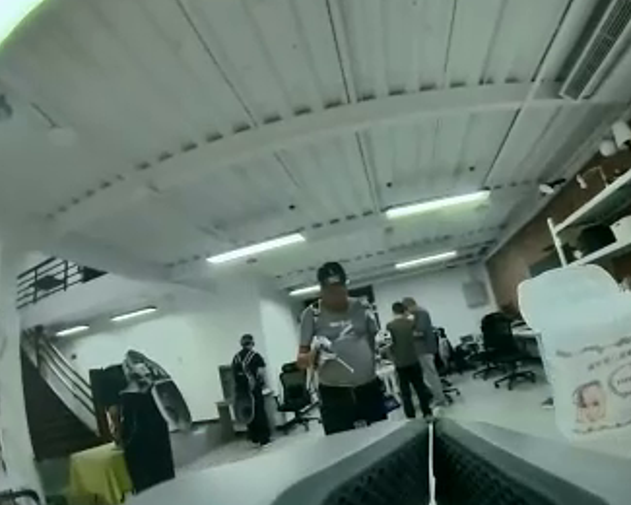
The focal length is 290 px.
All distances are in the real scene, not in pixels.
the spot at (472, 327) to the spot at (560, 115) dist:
452.8 cm
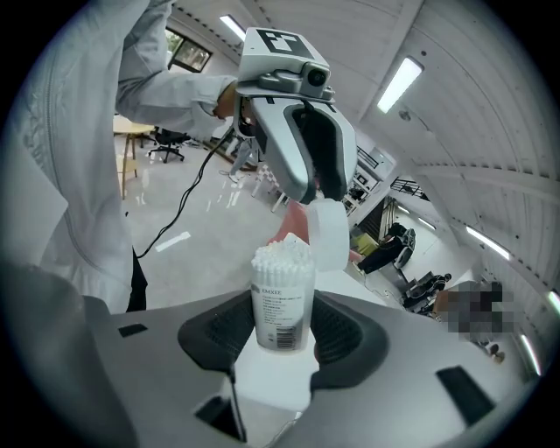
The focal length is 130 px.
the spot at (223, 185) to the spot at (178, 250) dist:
182.2 cm
